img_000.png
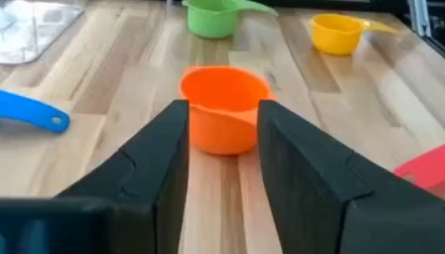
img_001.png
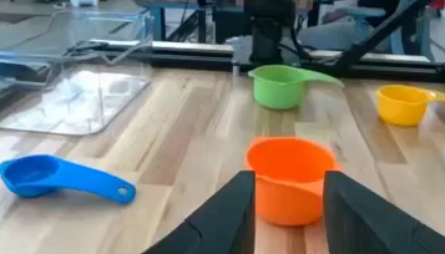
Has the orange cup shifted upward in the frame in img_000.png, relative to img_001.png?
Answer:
Yes.
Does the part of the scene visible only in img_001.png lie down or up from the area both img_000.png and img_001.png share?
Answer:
Up.
